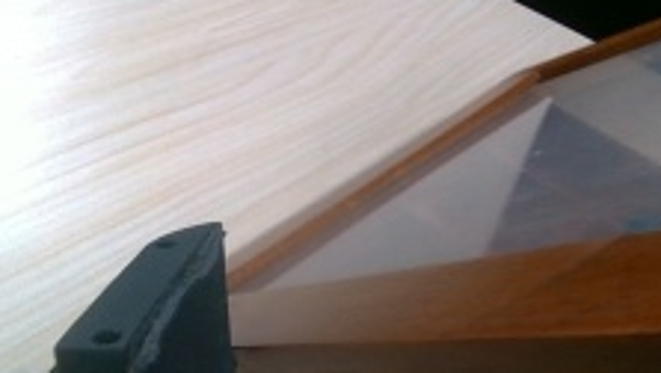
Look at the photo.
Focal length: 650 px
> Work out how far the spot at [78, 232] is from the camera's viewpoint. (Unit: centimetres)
27.2
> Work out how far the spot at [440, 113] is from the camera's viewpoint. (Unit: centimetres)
40.6
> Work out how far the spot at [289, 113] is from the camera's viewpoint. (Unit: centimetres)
37.1
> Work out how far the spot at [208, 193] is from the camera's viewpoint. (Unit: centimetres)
30.6
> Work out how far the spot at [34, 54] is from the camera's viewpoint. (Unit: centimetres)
36.4
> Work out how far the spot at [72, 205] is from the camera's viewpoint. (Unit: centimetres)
28.2
